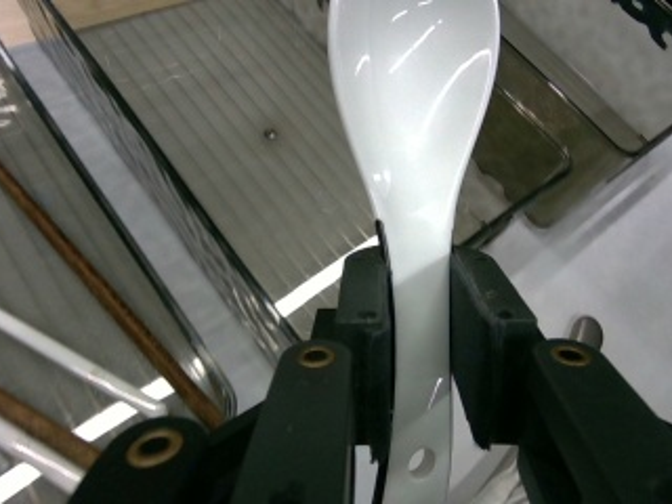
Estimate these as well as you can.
| the spot at pixel (397, 248) z-depth (m) | 0.09 |
| measured depth of the white ceramic spoon located at (412, 95) (m) | 0.09 |
